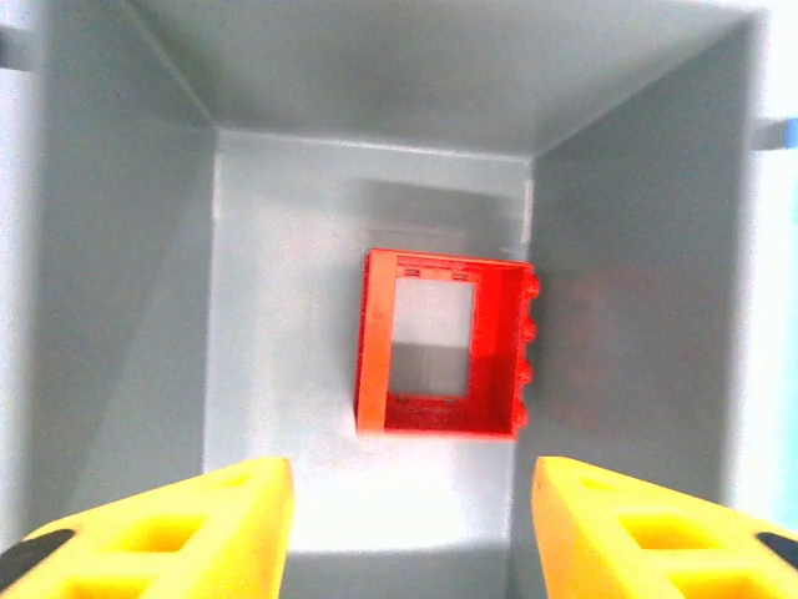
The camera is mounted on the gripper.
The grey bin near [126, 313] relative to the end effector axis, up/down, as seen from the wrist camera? 1.8 cm up.
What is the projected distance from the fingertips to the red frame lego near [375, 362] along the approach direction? 7.4 cm.
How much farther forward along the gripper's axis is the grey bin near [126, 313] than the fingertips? 3.6 cm.
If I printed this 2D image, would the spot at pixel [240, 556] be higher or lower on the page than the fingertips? Lower.
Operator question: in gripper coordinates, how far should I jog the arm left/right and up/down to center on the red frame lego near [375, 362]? 1.2 cm left, 2.0 cm down.
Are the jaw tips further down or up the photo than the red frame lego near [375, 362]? Down.
